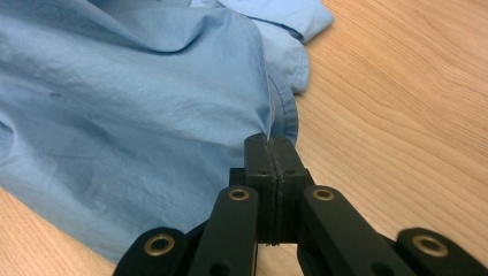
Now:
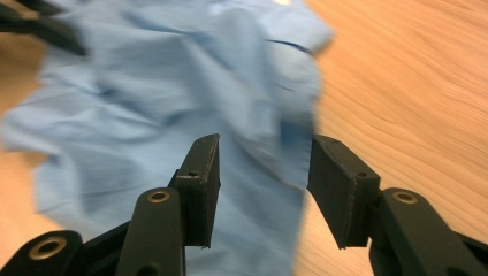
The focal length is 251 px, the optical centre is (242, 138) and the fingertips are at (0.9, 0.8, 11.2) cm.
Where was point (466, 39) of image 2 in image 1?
[467, 19]
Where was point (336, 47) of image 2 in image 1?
[335, 28]
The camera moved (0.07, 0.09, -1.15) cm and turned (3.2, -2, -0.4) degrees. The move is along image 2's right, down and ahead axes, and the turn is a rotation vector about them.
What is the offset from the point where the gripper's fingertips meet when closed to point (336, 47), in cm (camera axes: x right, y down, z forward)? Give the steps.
Match in image 1: (335, 28)
Lens distortion: small
With the camera's turn undone = (335, 28) rotated by (-3.2, 2, 0.4) degrees = (344, 44)
Shift in x = 344 - 336 = 8 px, too small to triangulate
Estimated depth ≈ 21.7 cm
Right of the camera = (x - centre x) × depth / focal length = (336 - 242) × 21.7 / 251 = 8.1 cm
Down from the camera = (y - centre y) × depth / focal length = (47 - 138) × 21.7 / 251 = -7.9 cm
From the fingertips = (right, down, depth) - fingertips = (8.1, -7.9, 21.7) - (0.9, 0.8, 11.2) = (7.2, -8.7, 10.5) cm
Between the fingers? no
